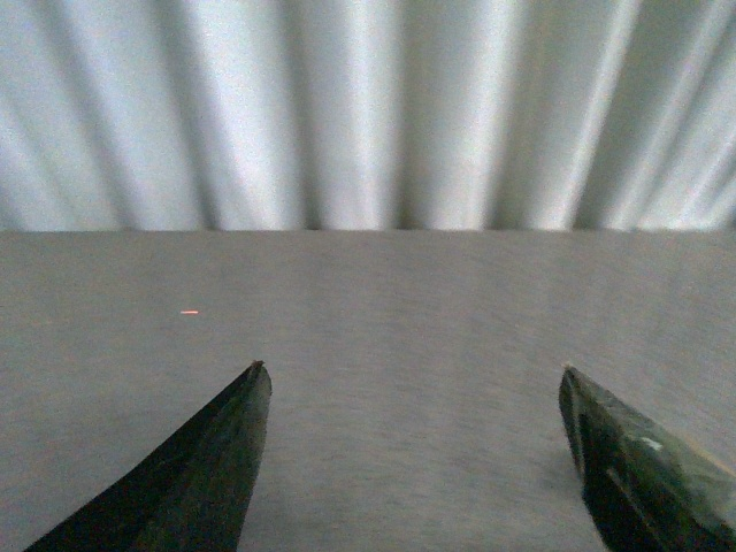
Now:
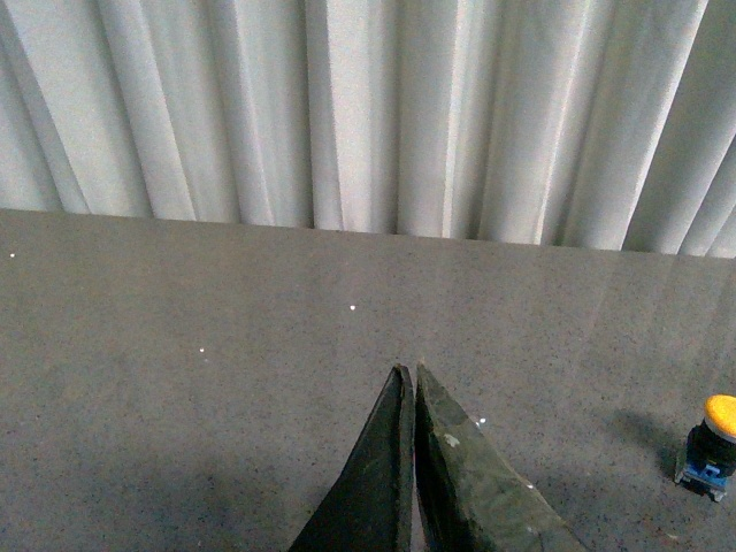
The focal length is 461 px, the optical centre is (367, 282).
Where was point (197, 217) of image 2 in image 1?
[76, 228]
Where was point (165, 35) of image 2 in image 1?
out of view
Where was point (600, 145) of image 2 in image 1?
[536, 114]
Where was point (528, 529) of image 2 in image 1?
on the gripper
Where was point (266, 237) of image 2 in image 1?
[161, 246]
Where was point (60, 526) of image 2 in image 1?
out of view
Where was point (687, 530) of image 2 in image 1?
out of view
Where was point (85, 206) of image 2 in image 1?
out of view
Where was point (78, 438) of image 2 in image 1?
out of view
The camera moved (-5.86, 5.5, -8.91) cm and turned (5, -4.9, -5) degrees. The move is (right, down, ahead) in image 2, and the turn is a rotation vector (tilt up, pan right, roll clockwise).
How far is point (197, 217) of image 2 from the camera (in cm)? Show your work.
In image 1: (76, 228)
Lens distortion: small
With the camera's turn undone = (76, 228) rotated by (-5, 4.9, 5) degrees = (134, 248)
Parallax in x = 134 − 197 = -63 px
Pixels from centre = 134 − 367 = -233 px
Depth = (focal length × move right − pixels from centre × move ahead) / parallax = (461 × (-5.86) − (-233) × (-8.91)) / (-63) = (-2701.46 − 2076.03) / (-63) = -4777.49 / (-63) = 75.8 cm
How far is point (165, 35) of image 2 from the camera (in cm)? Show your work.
In image 1: out of view, so can't triangulate
Estimated depth ≈ 57.9 cm
